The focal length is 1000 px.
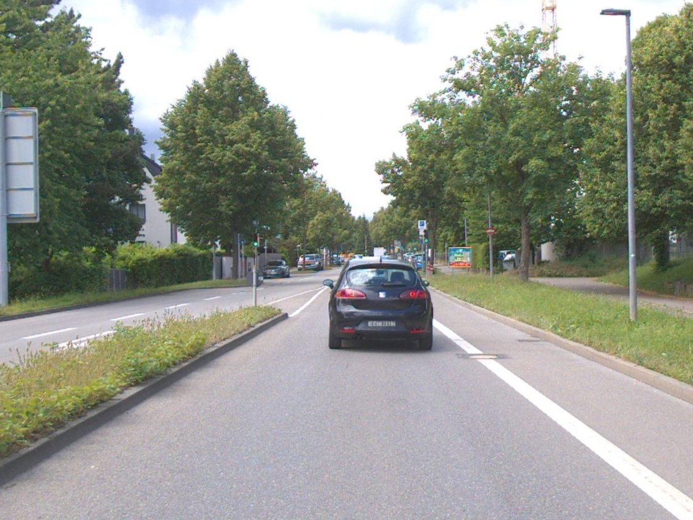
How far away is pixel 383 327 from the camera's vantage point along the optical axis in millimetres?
15254

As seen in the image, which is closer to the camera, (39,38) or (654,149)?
(654,149)

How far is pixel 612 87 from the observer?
141 feet

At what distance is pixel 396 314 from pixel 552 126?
29.8 m

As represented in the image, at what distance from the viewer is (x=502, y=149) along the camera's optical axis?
137 feet

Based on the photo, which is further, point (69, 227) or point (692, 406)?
point (69, 227)

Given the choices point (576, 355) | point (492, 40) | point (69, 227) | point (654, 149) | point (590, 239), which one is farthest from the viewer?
point (590, 239)

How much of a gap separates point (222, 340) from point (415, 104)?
30399 millimetres

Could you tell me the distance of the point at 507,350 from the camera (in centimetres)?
1659

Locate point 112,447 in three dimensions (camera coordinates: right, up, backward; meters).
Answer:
(-1.88, -1.44, -8.15)

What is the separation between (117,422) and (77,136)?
106ft

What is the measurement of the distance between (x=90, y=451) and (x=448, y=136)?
3634 cm

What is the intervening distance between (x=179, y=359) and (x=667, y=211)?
27.6 meters

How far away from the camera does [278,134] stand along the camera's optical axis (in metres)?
58.8

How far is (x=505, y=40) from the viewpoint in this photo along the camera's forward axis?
42482 mm

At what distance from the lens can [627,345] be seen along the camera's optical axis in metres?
14.7

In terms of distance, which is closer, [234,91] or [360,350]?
[360,350]

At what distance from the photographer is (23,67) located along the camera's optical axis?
1480 inches

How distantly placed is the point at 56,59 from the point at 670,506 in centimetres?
3772

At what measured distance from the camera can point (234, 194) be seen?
189 ft

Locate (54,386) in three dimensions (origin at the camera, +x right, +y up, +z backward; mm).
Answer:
(-2611, -1077, -9087)

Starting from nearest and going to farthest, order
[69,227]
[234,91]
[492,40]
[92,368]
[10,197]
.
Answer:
[92,368]
[10,197]
[69,227]
[492,40]
[234,91]

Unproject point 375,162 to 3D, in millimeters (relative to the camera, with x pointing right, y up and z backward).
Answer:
(2162, 6934, -74858)
